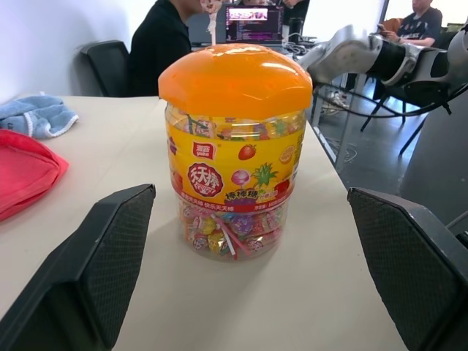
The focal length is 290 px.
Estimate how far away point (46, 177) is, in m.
0.39
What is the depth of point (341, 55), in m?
0.41
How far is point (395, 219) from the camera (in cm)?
7.4
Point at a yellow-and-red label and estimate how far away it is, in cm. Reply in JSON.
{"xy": [228, 175], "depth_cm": 23.5}
